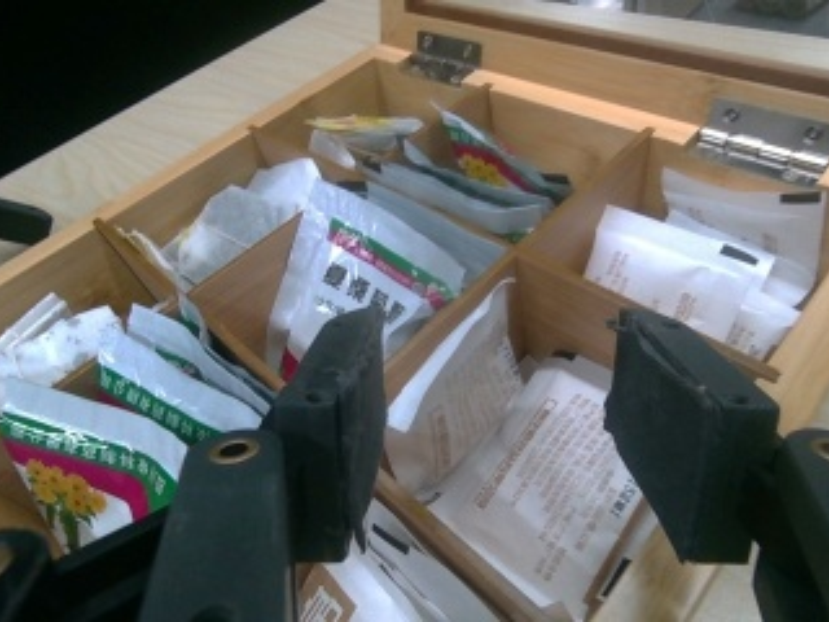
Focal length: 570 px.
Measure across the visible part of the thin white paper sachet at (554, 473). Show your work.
Actual size: about 4.2 cm
Edge pixels: (500, 428), (619, 527)
Apparent size = sqrt((619 - 500)^2 + (527 - 428)^2) = 155 px
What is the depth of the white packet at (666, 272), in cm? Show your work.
Actual size: about 4.6 cm
Edge pixels: (593, 249), (743, 297)
Apparent size = sqrt((743 - 593)^2 + (297 - 249)^2) = 157 px
Distance from the camera = focal length * actual size / apparent size = 570 * 4.6 / 157 = 16.7 cm
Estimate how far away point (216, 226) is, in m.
0.209
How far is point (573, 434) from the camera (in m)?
0.149
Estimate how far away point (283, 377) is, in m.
0.188
